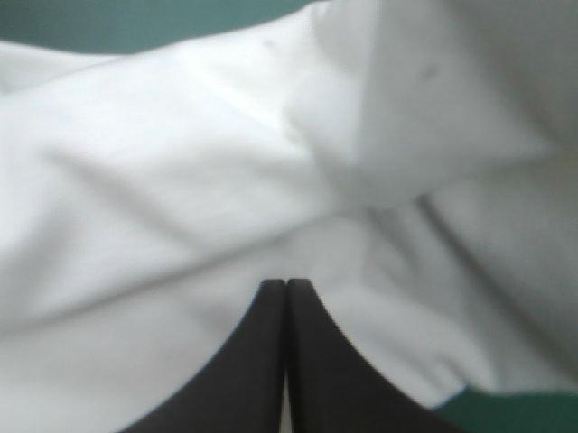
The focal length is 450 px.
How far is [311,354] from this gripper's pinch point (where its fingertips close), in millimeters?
39

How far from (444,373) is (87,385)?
11.6 cm

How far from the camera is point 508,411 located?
0.159 meters

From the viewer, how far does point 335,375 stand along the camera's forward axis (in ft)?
0.242

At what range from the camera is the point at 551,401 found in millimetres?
162

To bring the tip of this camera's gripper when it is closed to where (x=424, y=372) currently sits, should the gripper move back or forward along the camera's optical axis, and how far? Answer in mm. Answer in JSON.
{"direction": "forward", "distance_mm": 31}

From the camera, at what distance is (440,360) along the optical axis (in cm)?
15.2

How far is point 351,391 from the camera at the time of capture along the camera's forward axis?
69 mm

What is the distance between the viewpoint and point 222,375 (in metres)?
0.073

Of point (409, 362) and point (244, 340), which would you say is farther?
point (409, 362)

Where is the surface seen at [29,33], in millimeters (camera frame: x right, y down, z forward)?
(-79, -49, 139)

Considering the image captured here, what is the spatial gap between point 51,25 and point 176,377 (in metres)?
0.118

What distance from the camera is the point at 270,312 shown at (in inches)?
3.79

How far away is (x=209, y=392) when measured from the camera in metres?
0.068

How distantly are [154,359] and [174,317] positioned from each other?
0.014 metres

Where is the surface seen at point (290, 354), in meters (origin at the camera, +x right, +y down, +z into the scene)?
(0.001, 0.034, 0.095)

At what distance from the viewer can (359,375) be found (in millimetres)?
74

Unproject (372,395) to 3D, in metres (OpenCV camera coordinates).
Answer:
(0.013, 0.030, 0.067)

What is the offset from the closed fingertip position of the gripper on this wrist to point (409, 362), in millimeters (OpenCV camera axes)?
(40, 25, 31)

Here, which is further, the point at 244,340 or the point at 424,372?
the point at 424,372

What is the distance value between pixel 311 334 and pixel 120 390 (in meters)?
0.087

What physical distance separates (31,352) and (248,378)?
10.0 centimetres

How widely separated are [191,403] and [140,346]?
0.087m

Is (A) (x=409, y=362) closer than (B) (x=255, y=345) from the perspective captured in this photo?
No
